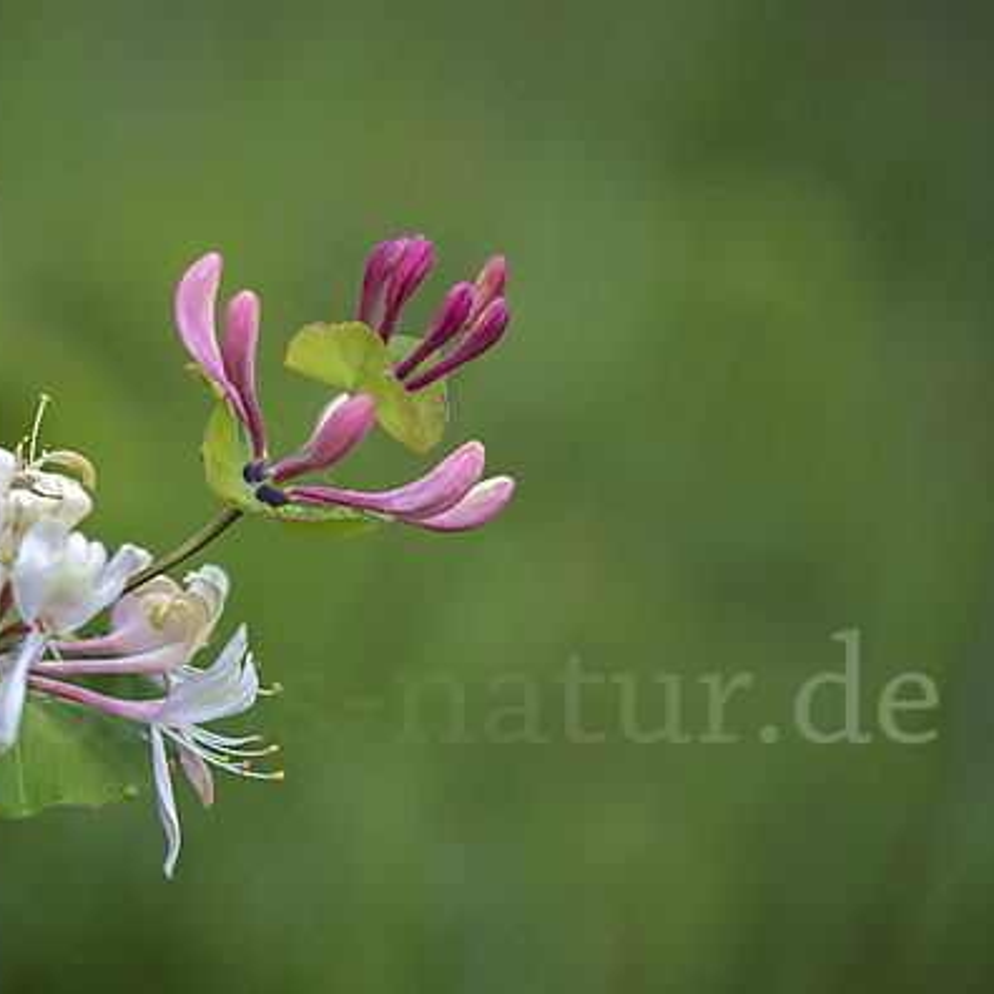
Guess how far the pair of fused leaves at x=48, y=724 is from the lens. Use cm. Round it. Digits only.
37
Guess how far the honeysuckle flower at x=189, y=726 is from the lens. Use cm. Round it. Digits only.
37
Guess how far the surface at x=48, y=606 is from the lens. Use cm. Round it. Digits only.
34
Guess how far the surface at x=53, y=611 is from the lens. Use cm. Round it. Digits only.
34
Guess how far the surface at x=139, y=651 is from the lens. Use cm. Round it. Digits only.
37
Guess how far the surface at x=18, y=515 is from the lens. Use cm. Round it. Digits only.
34
